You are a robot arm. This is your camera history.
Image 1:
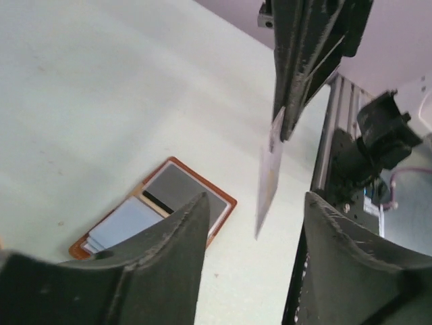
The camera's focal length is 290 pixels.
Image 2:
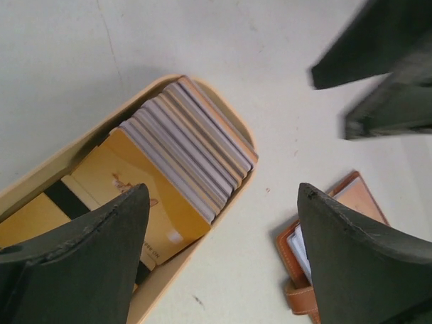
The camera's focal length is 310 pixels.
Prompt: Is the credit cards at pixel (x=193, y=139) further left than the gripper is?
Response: yes

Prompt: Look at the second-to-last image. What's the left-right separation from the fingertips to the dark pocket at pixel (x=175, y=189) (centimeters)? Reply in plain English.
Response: 9.7 centimetres to the left, more or less.

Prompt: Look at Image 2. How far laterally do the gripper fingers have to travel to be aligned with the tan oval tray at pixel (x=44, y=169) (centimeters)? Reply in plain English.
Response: Just about 10.0 centimetres to the left.

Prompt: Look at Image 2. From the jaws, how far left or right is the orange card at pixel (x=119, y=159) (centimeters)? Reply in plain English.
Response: About 6.5 centimetres to the left, I think.

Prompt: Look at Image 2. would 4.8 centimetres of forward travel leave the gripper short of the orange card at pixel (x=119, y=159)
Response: no

